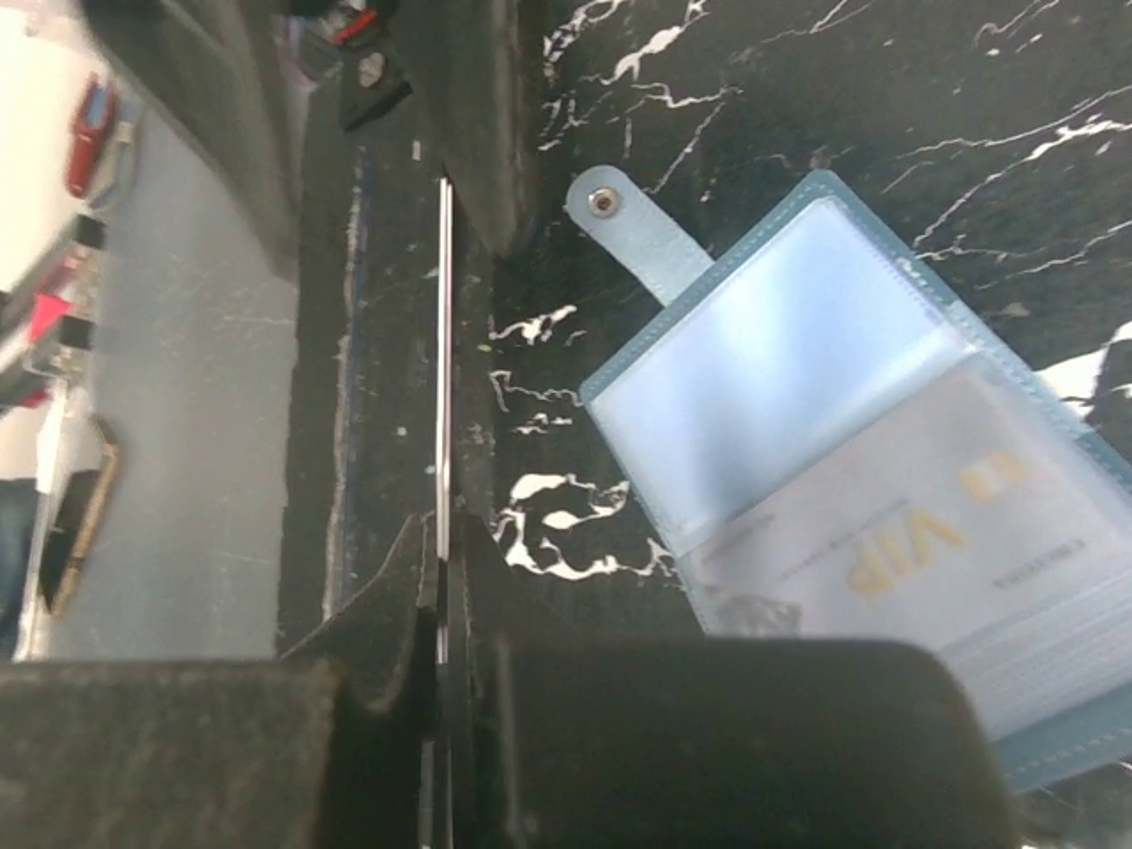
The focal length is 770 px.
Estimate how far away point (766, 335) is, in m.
0.222
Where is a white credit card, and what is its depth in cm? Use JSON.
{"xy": [948, 526], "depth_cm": 17.2}
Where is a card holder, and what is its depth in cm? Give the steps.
Pixel: (802, 402)
Edges: (646, 281), (1128, 755)
Apparent span = √((1128 − 646)² + (755 − 281)²) = 676 px
Physical span ≈ 17.4 cm
Distance from the camera = focal length × physical span ÷ apparent span = 770 × 17.4 ÷ 676 = 19.8 cm
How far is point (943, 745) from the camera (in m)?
0.031
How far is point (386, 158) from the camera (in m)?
0.415
